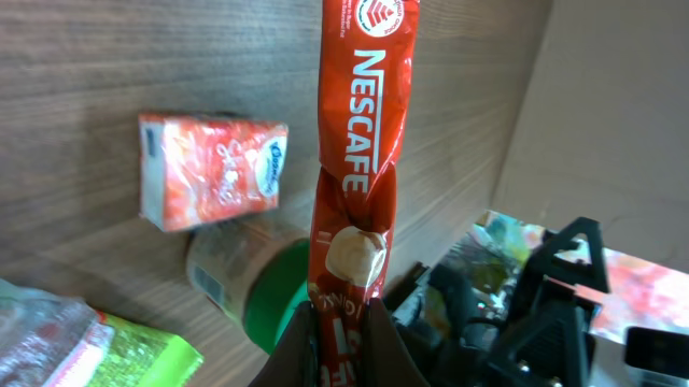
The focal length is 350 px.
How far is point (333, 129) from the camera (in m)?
0.09
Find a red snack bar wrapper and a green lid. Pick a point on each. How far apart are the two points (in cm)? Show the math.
Red snack bar wrapper: at (369, 26), depth: about 7.9 cm
Green lid: at (278, 294), depth: about 16.6 cm
Difference across the image: about 9.3 cm
Depth difference = 16.6 - 7.9 = 8.7 cm
Straight-line distance = sqrt(difference across the image^2 + depth difference^2) = sqrt(9.3^2 + 8.7^2) = 12.7 cm
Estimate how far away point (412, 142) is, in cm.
39.4
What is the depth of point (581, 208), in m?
0.75
